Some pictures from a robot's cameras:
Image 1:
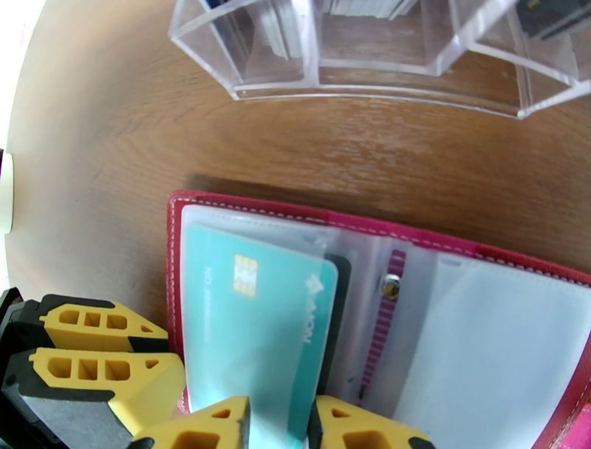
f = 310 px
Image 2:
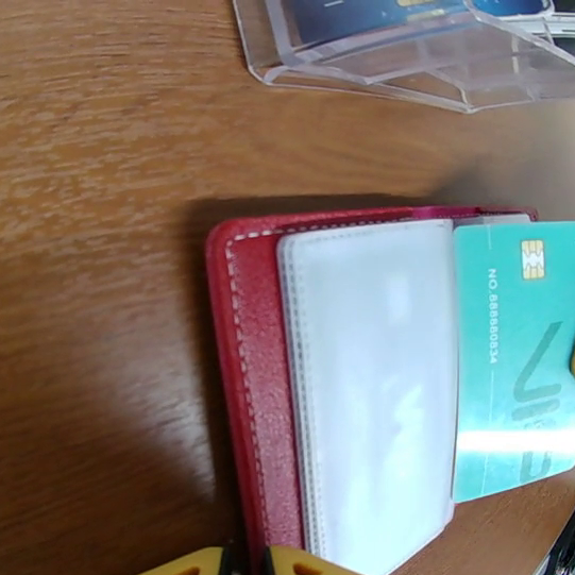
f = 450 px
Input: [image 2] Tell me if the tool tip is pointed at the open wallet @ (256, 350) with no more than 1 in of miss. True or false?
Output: false
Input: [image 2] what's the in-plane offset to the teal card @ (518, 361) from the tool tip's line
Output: That's 2.8 in to the right and 1.1 in up.
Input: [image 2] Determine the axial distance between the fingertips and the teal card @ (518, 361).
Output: The teal card @ (518, 361): 1.4 in.
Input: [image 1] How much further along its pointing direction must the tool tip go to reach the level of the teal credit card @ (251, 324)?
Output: 0.5 in forward.
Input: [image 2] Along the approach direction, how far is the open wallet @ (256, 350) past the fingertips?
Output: 0.4 in more.
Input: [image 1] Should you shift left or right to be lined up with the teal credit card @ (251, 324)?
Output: For the teal credit card @ (251, 324), it's left.
